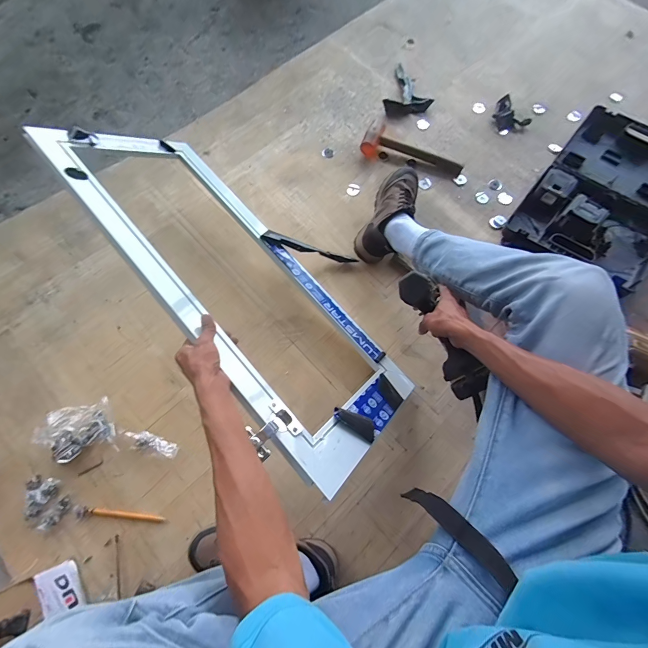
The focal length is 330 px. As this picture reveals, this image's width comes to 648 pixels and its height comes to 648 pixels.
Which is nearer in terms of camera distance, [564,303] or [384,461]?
[564,303]

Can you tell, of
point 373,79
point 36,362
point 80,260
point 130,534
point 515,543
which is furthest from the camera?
point 373,79

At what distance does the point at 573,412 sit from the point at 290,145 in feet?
3.067

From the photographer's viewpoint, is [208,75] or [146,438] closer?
[146,438]

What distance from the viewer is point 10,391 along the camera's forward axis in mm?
691

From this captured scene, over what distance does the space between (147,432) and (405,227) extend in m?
0.675

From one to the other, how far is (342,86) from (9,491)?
1.302m

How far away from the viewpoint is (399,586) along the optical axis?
1.085ft

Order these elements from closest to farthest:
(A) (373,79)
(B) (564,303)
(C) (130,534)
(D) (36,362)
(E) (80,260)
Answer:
(B) (564,303) → (C) (130,534) → (D) (36,362) → (E) (80,260) → (A) (373,79)

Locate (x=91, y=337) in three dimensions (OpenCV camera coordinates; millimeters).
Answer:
(-520, 30, 742)

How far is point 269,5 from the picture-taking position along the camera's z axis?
121.2 centimetres

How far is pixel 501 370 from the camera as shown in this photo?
0.438 m

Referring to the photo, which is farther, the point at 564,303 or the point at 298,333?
the point at 298,333

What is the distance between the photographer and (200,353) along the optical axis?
1.501ft

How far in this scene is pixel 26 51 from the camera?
1.072 m

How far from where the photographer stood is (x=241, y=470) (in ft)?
1.221

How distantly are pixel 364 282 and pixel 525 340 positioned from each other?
1.338 feet

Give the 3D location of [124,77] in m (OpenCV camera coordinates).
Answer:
(-0.637, -0.787, 1.060)

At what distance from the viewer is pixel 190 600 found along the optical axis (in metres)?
0.315

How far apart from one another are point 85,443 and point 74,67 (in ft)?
3.903

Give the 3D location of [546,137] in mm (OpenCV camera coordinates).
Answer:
(645, -542, 962)

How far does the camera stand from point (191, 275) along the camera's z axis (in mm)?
795

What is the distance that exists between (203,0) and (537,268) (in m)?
1.481
